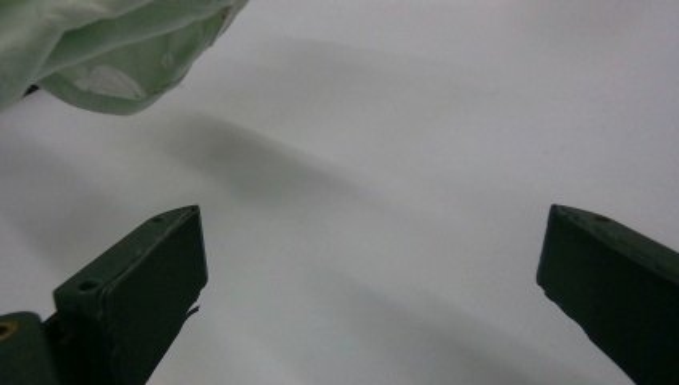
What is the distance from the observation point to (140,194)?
20.6 cm

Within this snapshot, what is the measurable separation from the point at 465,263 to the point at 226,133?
169mm

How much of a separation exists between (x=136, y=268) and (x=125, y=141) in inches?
8.84

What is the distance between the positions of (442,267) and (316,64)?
0.198 m

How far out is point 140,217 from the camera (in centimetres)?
19.3

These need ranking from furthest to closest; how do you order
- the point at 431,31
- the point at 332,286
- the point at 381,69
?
1. the point at 431,31
2. the point at 381,69
3. the point at 332,286

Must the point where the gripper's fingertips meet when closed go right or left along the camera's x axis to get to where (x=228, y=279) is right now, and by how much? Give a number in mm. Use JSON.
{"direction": "left", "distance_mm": 58}

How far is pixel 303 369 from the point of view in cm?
12.5

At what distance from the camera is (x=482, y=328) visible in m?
0.124

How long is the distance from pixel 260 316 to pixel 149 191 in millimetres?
116

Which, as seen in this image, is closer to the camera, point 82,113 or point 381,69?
point 381,69

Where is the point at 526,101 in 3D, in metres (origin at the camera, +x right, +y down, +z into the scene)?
(0.110, -0.053, 0.203)

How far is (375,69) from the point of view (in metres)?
0.256

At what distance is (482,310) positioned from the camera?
0.128 metres

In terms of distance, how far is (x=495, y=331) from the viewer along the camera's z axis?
0.122m

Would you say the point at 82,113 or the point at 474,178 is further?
the point at 82,113

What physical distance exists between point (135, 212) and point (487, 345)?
189 mm

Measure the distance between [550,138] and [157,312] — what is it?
0.190 m

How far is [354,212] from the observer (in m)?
0.170

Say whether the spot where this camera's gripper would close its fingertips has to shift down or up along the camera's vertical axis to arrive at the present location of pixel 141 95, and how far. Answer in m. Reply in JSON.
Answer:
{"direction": "up", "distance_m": 0.050}

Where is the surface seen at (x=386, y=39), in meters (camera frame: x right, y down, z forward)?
(0.039, -0.125, 0.285)

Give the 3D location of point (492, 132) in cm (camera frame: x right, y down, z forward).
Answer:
(8.4, -3.3, 19.1)

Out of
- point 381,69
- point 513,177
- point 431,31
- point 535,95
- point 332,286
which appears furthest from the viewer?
point 431,31

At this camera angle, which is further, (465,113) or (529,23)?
(529,23)

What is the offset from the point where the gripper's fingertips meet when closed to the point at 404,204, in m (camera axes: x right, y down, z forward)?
(0.023, -0.001, 0.055)

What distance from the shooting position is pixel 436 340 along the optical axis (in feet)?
0.405

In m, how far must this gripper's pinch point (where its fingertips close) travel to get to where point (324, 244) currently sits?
0.053
